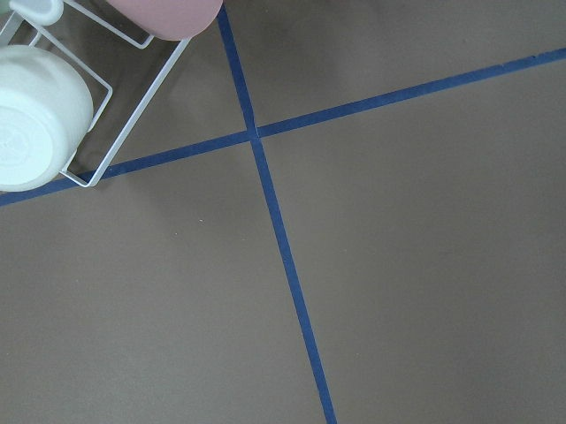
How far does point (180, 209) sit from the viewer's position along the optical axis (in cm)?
37.4

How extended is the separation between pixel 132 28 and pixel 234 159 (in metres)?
0.140

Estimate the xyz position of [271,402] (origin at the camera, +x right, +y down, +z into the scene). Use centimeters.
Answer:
(-1.2, 18.1, 39.6)

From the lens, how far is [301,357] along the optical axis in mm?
393

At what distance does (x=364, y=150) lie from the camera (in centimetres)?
37.5

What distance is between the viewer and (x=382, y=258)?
386 millimetres

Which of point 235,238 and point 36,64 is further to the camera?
point 235,238

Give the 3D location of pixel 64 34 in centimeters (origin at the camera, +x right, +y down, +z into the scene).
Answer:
(-18.9, -15.6, 35.2)

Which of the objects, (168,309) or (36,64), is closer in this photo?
(36,64)

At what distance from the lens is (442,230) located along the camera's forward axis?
0.385 metres

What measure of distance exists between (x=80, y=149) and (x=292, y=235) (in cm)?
20.3

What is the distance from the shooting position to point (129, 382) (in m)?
0.389

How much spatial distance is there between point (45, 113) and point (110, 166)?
159 mm

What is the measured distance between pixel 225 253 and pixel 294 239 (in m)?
0.066

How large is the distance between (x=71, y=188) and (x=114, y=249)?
66mm

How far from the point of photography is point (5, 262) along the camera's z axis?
0.373m

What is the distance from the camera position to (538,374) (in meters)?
0.404

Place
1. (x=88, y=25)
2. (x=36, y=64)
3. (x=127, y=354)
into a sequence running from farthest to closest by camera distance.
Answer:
(x=127, y=354) → (x=88, y=25) → (x=36, y=64)

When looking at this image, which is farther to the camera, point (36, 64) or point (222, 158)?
point (222, 158)

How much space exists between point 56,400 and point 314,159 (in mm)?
333

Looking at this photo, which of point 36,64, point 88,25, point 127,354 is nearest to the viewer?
point 36,64

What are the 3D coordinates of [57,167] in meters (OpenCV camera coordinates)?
(-0.123, -0.026, 0.224)

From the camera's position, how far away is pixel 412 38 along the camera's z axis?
36.6cm
